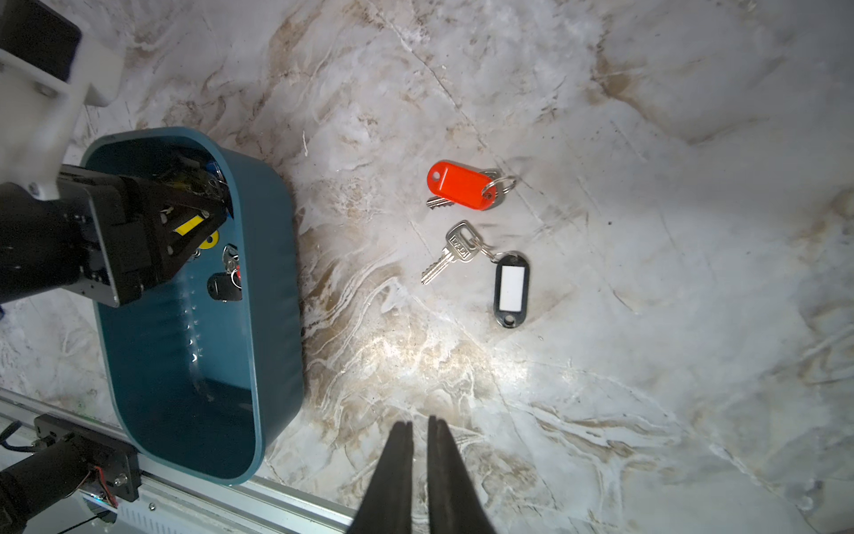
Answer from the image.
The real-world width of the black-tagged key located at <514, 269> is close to 0.021 meters.
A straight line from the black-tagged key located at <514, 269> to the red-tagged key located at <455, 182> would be 0.068 meters long.
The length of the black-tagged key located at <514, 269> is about 0.050 meters.
